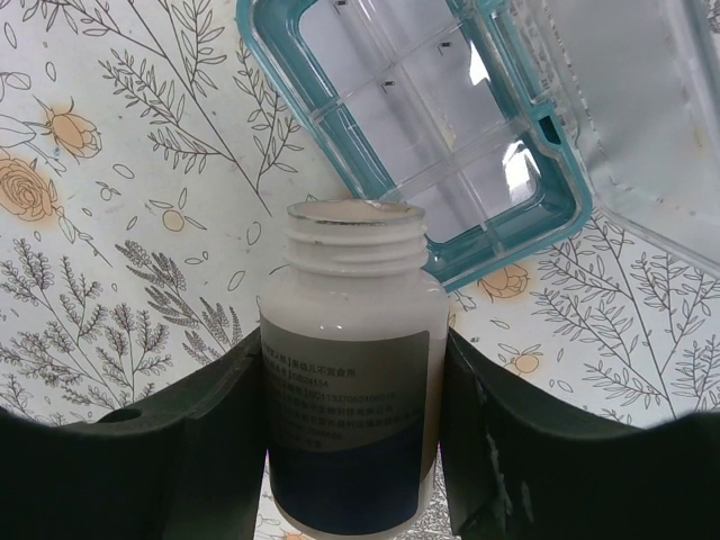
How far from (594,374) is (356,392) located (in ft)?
0.449

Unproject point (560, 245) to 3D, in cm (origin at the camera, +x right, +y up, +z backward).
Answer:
(7.5, 1.1, -16.4)

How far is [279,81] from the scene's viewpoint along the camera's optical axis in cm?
13.1

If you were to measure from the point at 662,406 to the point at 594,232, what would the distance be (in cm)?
9.5

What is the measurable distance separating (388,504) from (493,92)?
4.88 inches

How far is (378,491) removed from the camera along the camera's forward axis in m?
0.109

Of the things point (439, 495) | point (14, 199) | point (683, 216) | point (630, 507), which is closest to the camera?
point (630, 507)

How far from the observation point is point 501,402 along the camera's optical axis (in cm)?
8.0

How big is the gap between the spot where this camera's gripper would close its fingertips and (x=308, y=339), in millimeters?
51

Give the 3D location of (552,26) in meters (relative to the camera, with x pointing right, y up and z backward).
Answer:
(0.057, 0.074, -0.131)

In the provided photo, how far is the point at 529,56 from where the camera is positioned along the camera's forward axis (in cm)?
12.4

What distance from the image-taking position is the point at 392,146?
15.2cm

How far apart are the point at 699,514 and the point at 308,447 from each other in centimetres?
8.4

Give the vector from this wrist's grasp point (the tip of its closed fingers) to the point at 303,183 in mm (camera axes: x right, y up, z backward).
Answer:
(-20, 53, -15)

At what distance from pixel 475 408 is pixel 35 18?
183mm

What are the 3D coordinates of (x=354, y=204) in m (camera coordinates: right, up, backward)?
(-0.001, 0.019, -0.120)

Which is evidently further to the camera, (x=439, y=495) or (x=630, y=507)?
(x=439, y=495)

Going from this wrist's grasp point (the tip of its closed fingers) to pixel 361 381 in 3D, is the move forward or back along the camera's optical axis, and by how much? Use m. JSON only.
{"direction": "back", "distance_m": 0.049}

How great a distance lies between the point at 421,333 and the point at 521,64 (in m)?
0.083

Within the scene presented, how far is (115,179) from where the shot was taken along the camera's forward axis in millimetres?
172

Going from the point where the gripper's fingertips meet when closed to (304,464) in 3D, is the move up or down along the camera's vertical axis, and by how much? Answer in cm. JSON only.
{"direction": "down", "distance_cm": 2.8}

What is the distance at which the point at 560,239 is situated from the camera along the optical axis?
14.4cm

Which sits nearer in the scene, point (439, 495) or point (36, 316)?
point (36, 316)

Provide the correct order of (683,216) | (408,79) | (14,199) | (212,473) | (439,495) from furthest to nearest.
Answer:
(439,495), (14,199), (408,79), (683,216), (212,473)

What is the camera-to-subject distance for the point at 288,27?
0.134m

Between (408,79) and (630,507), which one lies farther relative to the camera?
(408,79)

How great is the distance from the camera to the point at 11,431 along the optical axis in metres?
0.039
